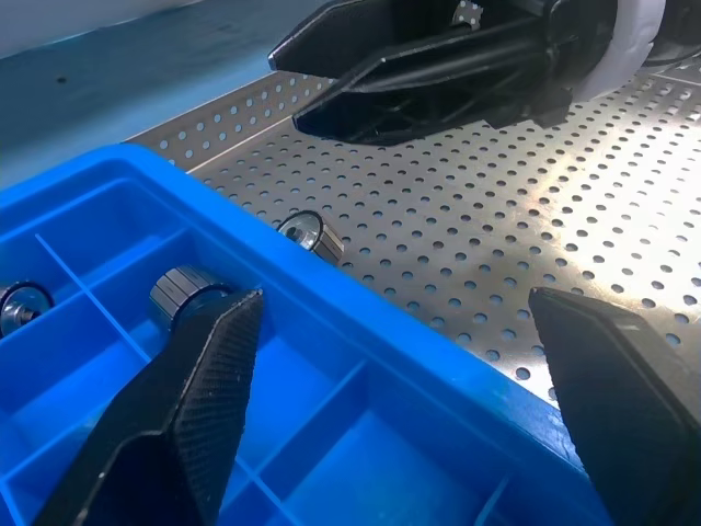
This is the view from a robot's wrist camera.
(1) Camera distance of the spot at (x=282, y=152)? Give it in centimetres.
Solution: roughly 32.9 centimetres
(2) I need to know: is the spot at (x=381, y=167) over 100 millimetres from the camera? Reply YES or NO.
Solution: YES
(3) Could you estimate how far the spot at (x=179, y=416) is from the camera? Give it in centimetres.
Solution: roughly 6.1 centimetres
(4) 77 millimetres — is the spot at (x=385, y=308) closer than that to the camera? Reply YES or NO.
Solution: NO
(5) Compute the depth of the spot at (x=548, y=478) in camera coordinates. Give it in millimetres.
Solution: roughly 115 millimetres
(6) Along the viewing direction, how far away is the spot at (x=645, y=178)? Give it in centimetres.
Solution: roughly 28.2 centimetres
